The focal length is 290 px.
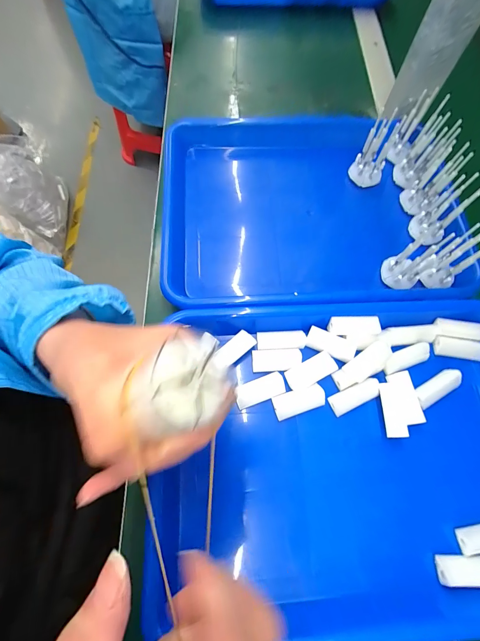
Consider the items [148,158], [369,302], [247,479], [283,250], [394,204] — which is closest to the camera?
[247,479]

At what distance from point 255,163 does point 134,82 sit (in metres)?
0.909

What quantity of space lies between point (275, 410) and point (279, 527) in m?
0.089

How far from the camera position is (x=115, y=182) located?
152.9 cm

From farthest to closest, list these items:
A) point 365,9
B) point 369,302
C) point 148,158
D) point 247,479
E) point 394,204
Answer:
1. point 148,158
2. point 365,9
3. point 394,204
4. point 369,302
5. point 247,479

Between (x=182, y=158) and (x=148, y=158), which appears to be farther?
(x=148, y=158)

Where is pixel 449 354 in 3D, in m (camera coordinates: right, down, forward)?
(0.205, 0.034, 0.275)

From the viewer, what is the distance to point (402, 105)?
14.10 inches

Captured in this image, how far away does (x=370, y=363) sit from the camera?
264mm

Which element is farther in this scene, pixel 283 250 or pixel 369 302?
pixel 283 250

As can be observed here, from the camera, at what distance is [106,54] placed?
0.943 meters

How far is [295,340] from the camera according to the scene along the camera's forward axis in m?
0.276

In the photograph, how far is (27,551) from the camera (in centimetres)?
18.6

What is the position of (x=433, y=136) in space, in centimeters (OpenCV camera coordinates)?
(21.7, -20.5, 32.0)

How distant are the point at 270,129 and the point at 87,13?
0.942 meters

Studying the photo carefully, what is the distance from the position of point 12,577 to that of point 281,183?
0.412 metres

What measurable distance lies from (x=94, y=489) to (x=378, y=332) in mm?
250

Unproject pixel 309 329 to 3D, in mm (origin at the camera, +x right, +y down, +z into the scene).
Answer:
(68, 10, 278)

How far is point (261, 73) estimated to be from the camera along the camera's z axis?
0.444 metres

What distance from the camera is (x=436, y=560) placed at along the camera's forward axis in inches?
8.67

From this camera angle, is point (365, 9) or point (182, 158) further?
point (365, 9)

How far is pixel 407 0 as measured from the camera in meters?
0.486

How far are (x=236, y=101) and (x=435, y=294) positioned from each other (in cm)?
36.6
